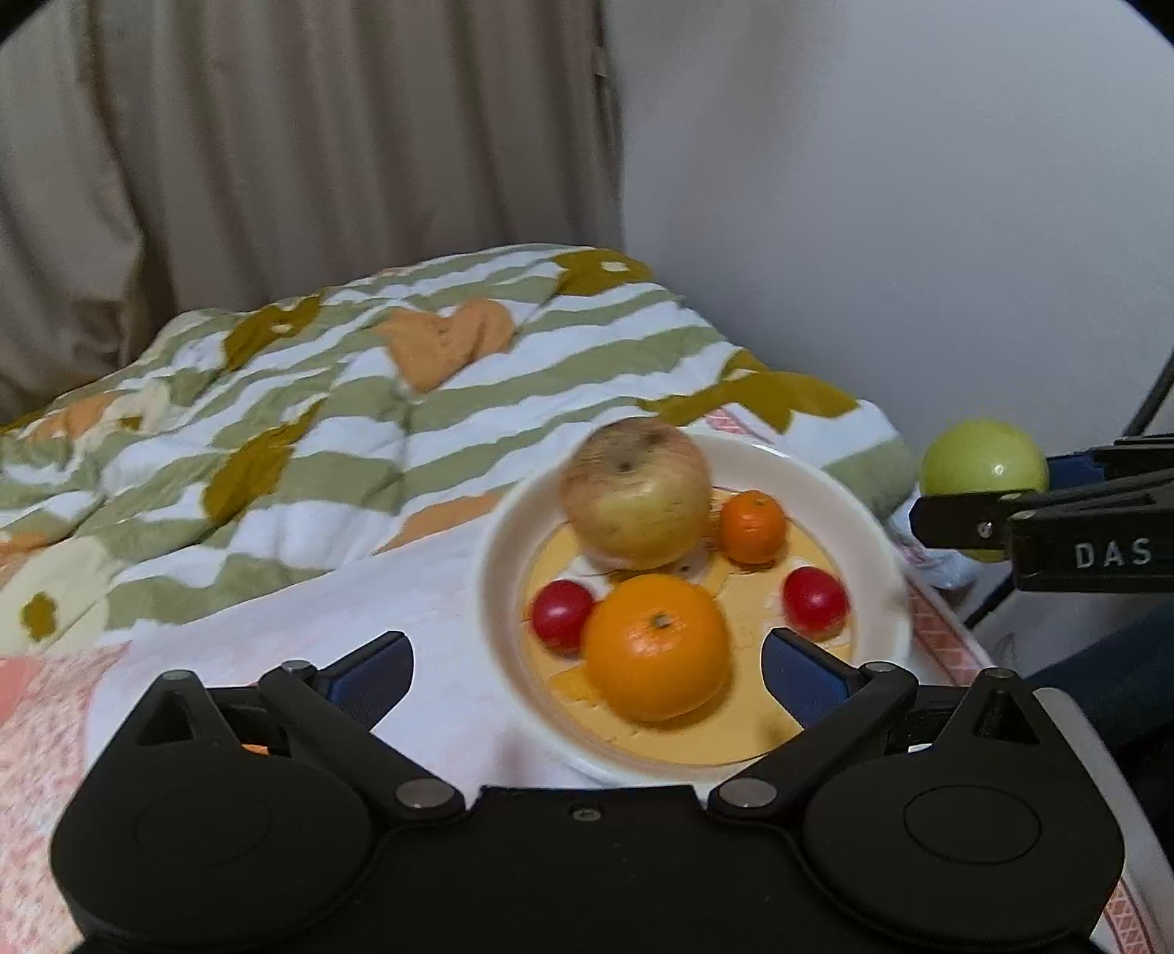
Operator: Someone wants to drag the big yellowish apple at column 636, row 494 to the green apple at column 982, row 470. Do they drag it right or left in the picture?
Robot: Right.
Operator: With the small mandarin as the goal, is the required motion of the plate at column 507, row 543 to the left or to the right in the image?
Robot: Right.
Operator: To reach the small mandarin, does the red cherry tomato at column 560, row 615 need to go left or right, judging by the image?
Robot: Right.
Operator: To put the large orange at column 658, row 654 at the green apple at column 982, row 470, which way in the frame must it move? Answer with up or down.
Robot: Up.
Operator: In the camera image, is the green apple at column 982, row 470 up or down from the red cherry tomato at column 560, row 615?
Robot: Up.
